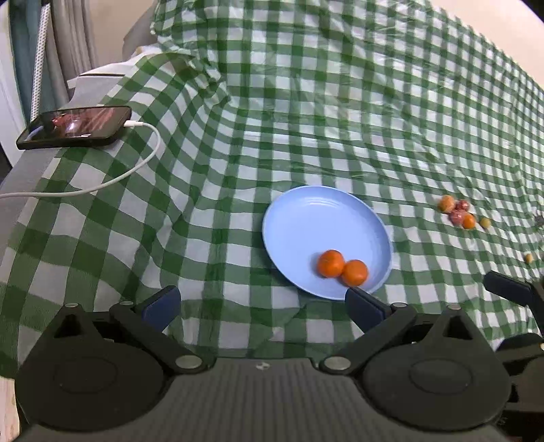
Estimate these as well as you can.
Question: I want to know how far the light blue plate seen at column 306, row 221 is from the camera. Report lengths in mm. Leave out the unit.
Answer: 390

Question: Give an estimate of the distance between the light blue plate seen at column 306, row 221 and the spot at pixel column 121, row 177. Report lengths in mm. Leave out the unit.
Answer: 273

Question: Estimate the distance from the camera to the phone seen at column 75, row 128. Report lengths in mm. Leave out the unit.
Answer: 221

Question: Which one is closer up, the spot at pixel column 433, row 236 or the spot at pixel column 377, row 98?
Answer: spot at pixel column 433, row 236

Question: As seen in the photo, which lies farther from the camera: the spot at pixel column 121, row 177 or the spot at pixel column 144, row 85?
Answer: spot at pixel column 144, row 85

